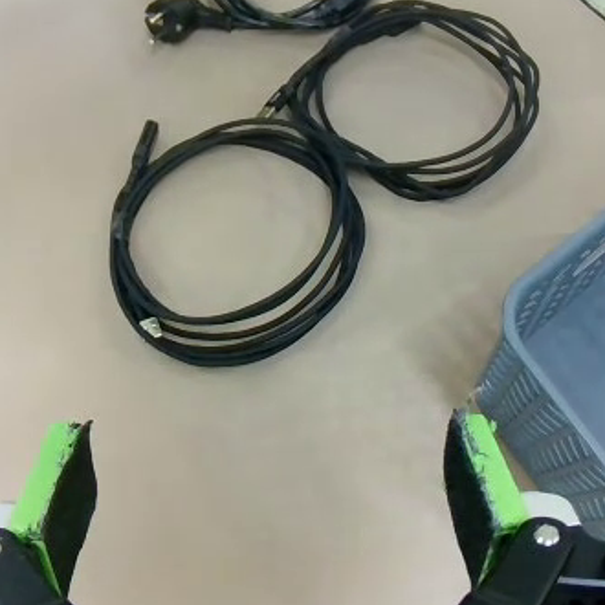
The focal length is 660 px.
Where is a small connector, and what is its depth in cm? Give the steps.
Pixel: (175, 17)
Opposite edges: (145, 19), (230, 19)
Span in the image = 230 - 145 = 85 px
Real span ≈ 6.7 cm
Depth = focal length * real span / span in the image = 660 * 6.7 / 85 = 52.0 cm
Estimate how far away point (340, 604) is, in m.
0.334
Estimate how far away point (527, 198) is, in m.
0.429
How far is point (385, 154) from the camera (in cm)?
45.2
